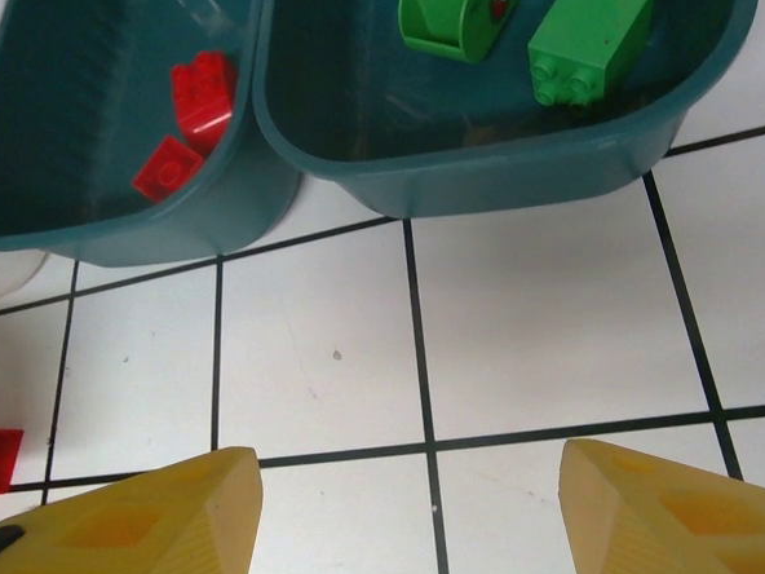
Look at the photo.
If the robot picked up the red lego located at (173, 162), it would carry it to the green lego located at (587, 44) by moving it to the right in the frame.
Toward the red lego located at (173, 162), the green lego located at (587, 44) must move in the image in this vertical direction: down.
